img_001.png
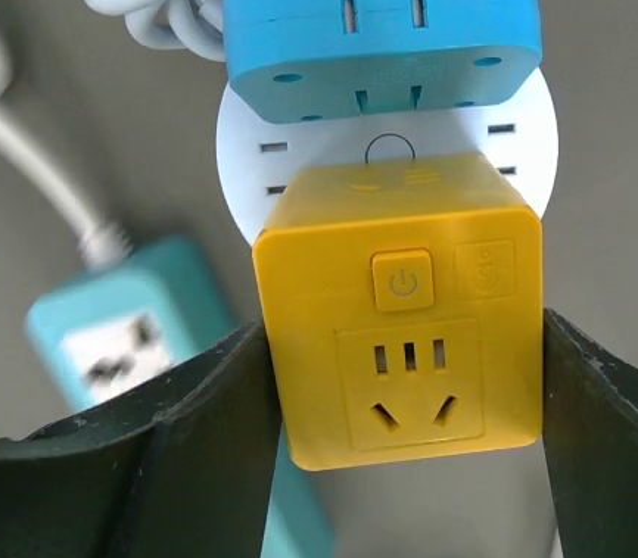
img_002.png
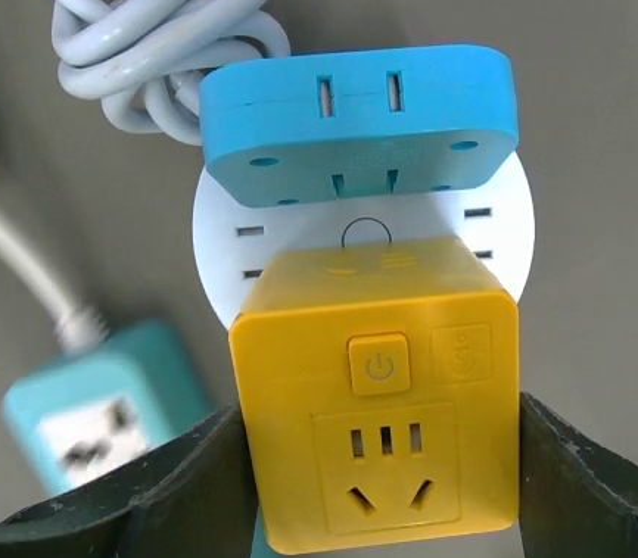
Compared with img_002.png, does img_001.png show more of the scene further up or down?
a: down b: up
a
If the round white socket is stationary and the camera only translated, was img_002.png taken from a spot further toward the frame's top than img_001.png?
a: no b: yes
b
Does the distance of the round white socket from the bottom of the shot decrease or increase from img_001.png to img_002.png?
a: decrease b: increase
a
